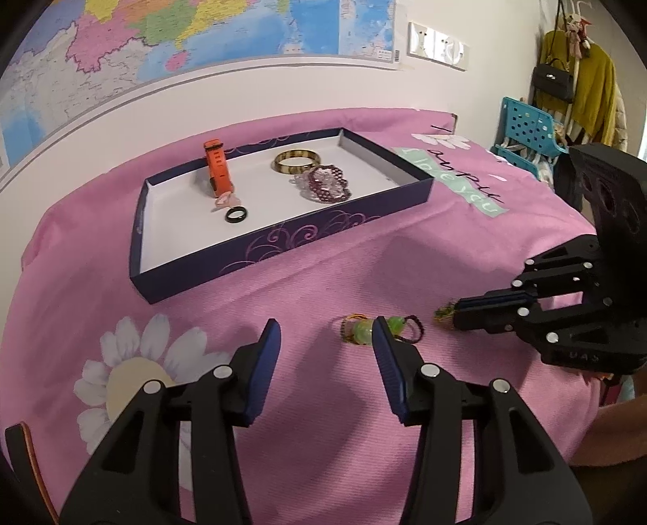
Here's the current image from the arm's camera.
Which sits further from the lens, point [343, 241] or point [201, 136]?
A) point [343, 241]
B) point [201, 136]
B
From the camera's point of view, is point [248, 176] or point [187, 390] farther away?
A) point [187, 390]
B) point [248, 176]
B
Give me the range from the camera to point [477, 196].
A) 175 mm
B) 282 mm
B
